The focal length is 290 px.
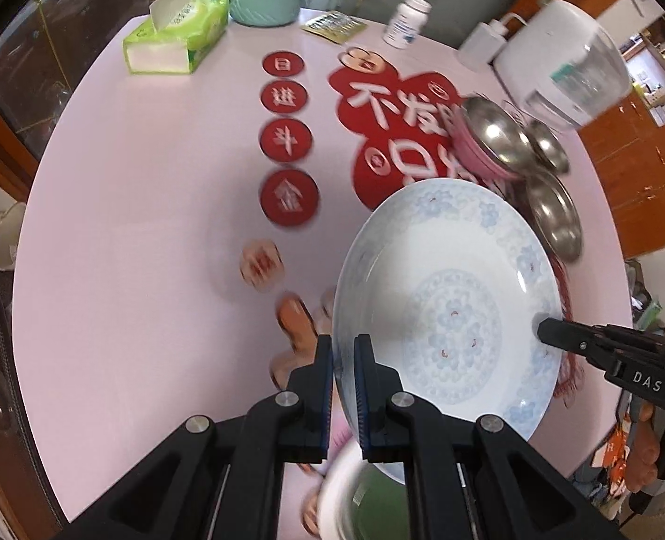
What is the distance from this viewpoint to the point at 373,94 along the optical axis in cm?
32.0

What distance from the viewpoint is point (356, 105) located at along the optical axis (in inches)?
12.09

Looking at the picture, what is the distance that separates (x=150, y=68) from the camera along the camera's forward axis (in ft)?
0.78

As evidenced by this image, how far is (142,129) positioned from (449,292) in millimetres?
323

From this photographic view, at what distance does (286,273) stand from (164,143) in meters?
0.18

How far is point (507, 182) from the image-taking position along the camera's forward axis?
0.36 metres

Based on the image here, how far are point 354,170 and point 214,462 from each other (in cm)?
27.5

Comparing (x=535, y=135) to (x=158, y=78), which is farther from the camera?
(x=535, y=135)

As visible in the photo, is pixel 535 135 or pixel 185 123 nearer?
pixel 185 123

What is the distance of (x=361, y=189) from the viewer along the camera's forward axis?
0.28 m

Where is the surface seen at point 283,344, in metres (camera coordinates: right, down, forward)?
(-0.040, 0.060, 0.225)

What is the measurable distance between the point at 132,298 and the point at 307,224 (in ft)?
0.55

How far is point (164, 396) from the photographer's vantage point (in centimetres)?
18.8

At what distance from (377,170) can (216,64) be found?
247mm

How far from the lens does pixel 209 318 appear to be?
0.701 feet

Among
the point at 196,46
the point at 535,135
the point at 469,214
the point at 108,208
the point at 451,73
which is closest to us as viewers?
the point at 469,214

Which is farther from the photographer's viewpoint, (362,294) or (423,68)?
(423,68)

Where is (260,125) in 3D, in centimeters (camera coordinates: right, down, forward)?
(-7.5, -14.9, 26.6)

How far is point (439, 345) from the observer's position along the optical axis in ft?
0.49

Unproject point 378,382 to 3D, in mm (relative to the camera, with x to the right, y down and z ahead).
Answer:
(15, 36, 86)

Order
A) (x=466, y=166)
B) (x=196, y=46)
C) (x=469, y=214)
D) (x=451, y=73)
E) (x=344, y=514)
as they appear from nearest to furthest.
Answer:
(x=469, y=214), (x=344, y=514), (x=196, y=46), (x=466, y=166), (x=451, y=73)

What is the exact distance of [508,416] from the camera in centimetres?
14.5

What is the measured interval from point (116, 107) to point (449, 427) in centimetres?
40.2
